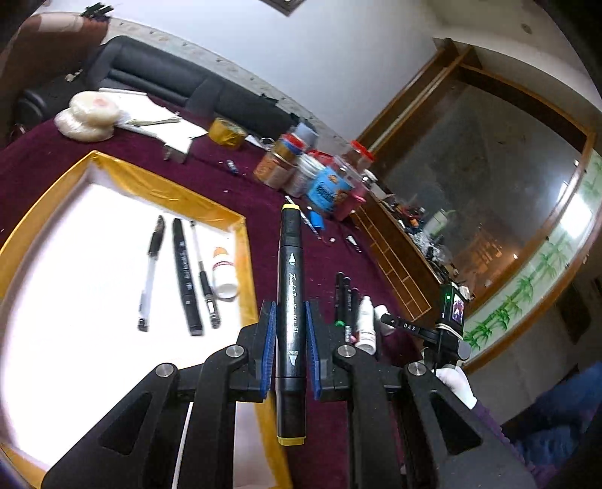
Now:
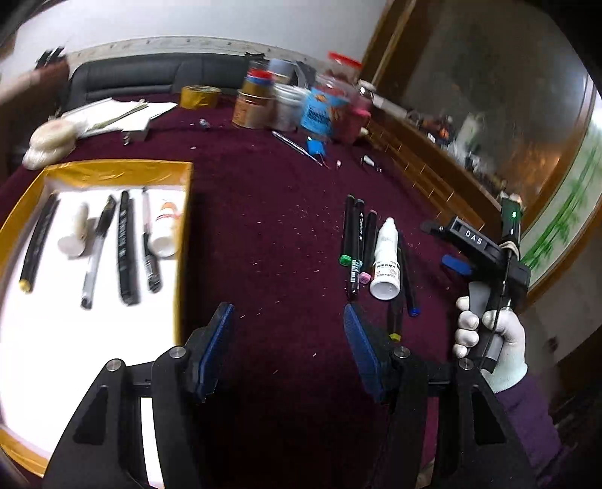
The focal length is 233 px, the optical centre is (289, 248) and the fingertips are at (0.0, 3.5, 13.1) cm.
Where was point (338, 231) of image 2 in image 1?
[333, 301]
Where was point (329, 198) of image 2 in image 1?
[326, 271]
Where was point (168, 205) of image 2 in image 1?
[223, 250]
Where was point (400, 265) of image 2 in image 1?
[372, 333]
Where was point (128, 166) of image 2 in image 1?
[186, 195]
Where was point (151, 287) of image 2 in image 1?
[214, 324]
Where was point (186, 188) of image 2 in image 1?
[236, 239]
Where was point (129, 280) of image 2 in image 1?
[197, 314]
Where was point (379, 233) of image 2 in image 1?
[360, 307]
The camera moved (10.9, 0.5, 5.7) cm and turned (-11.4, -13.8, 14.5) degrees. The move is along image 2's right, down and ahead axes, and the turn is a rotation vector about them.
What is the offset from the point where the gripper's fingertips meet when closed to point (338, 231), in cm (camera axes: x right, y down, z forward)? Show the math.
Match in image 1: (333, 301)
Lens distortion: small
With the camera's turn undone = (333, 301) rotated by (11.4, 13.8, -14.5) degrees = (400, 236)
Shift in x = 400 - 338 = 62 px
Pixels from centre = 400 - 289 = 111 px
Depth = (focal length * move right - pixels from centre * move ahead) / shift = (233 * 10.9 - 111 * 5.7) / 62 = (2539.7 - 632.7) / 62 = 1907 / 62 = 30.8 cm
Right of the camera = (x - centre x) * depth / focal length = (338 - 289) * 30.8 / 233 = 6.5 cm
Down from the camera = (y - centre y) * depth / focal length = (231 - 248) * 30.8 / 233 = -2.2 cm
From the fingertips = (right, down, depth) - fingertips = (6.5, -2.2, 30.8) - (0.0, 3.5, 13.1) = (6.5, -5.7, 17.7) cm
Between the fingers? no
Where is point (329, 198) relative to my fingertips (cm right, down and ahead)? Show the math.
Match in image 1: (326, 271)
Lens distortion: small
With the camera's turn undone = (326, 271) rotated by (11.4, 13.8, -14.5) degrees = (386, 206)
Shift in x = 386 - 329 = 57 px
Pixels from centre = 386 - 289 = 97 px
Depth = (focal length * move right - pixels from centre * move ahead) / shift = (233 * 10.9 - 97 * 5.7) / 57 = (2539.7 - 552.9) / 57 = 1986.8 / 57 = 34.9 cm
Right of the camera ~ 6.1 cm
Down from the camera ~ -7.6 cm
From the fingertips = (right, down, depth) - fingertips = (6.1, -7.6, 34.9) - (0.0, 3.5, 13.1) = (6.1, -11.1, 21.8) cm
Between the fingers? no
